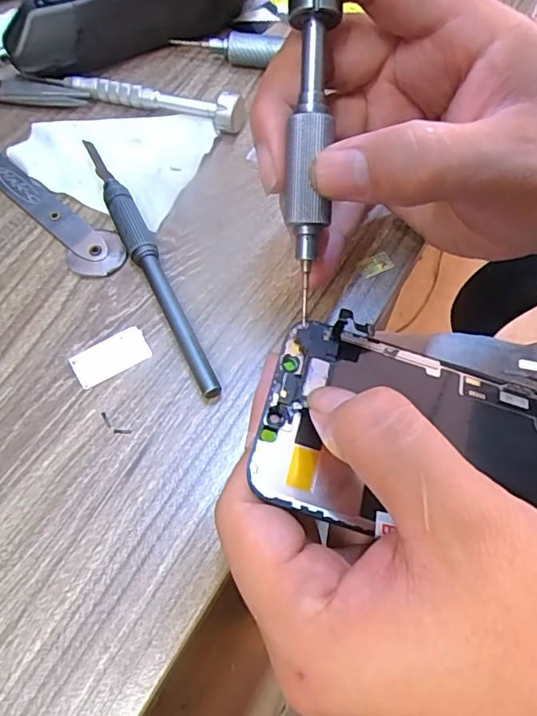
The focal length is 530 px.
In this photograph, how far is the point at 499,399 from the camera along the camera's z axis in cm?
19.3

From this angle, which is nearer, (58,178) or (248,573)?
(248,573)

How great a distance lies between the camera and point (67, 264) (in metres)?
0.246

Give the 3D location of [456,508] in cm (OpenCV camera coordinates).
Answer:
(4.6, 3.7, 13.1)

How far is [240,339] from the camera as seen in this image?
22.9 cm

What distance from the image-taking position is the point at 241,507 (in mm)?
158

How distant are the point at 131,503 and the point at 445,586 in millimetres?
117

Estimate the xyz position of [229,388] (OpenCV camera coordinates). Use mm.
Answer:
(-16, 13, 219)

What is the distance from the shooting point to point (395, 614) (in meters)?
0.128

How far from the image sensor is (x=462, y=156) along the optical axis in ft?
0.523

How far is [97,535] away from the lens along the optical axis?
0.193 m

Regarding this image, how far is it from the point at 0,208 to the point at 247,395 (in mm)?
157

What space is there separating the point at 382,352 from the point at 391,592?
0.087 m

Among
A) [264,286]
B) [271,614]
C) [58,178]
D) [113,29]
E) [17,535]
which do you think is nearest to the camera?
[271,614]

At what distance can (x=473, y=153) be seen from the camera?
0.526 feet

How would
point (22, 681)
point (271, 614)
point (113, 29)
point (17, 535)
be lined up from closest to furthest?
point (271, 614) → point (22, 681) → point (17, 535) → point (113, 29)

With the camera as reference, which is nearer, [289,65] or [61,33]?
[289,65]

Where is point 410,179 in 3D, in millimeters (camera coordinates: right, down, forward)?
(42, -53, 160)

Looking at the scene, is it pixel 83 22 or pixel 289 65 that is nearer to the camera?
pixel 289 65

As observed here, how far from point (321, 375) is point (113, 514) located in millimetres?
93

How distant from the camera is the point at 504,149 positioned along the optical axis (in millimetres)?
164

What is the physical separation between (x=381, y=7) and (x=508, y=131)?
57 mm
